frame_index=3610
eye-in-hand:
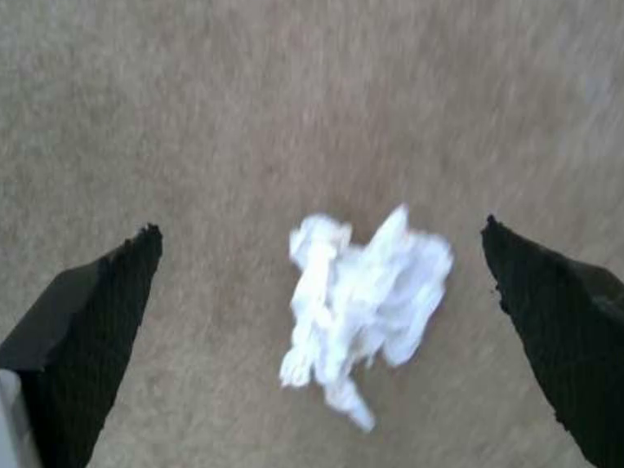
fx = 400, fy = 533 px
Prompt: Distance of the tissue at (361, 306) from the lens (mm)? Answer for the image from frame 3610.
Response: ~212 millimetres

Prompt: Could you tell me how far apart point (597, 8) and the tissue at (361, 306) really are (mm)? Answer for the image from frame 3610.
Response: ~187 millimetres

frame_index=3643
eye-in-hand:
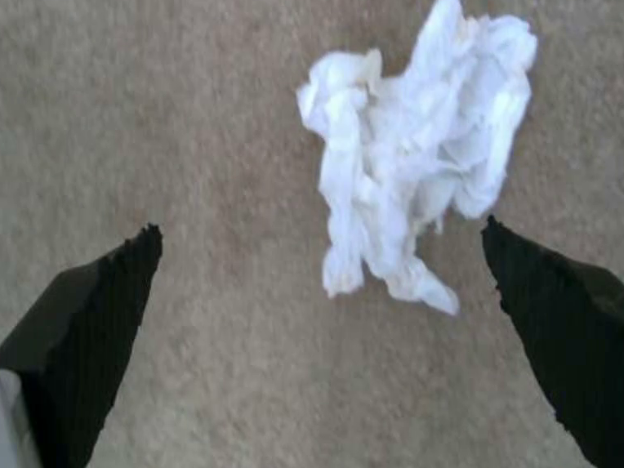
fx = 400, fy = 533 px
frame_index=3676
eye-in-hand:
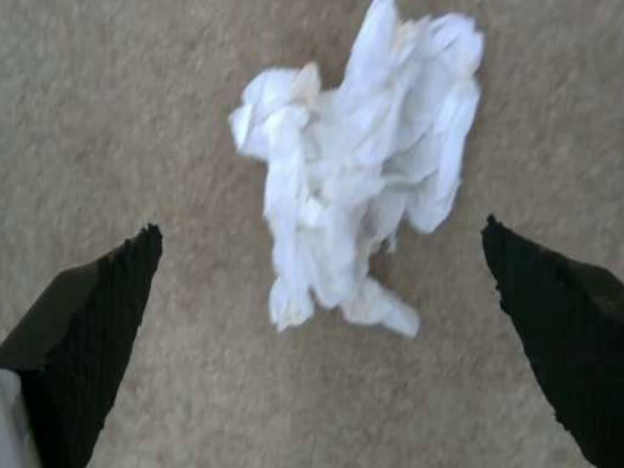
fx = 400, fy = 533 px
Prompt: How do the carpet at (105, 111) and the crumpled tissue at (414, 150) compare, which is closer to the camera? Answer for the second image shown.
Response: the crumpled tissue

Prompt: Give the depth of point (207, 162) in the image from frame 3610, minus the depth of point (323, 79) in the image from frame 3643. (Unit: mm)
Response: 97 millimetres

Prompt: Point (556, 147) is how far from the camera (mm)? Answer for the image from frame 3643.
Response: ~160 millimetres

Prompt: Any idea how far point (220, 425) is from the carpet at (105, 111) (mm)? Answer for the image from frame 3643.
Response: ~135 millimetres

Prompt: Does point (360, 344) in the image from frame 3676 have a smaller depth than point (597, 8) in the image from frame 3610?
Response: yes

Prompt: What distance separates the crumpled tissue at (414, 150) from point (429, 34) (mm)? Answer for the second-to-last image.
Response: ~31 millimetres

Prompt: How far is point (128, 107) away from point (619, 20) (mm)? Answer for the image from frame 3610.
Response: ~297 millimetres

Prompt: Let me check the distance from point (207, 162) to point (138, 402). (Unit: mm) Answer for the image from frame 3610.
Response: ~119 millimetres

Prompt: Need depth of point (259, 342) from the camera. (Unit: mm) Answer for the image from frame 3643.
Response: ~192 millimetres

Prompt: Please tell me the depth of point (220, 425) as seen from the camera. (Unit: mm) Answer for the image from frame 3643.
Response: ~196 millimetres

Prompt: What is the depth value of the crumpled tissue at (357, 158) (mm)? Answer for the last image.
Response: ~137 millimetres

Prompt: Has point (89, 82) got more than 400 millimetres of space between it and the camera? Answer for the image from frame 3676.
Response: no

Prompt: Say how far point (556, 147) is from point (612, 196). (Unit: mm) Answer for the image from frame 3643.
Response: ~25 millimetres

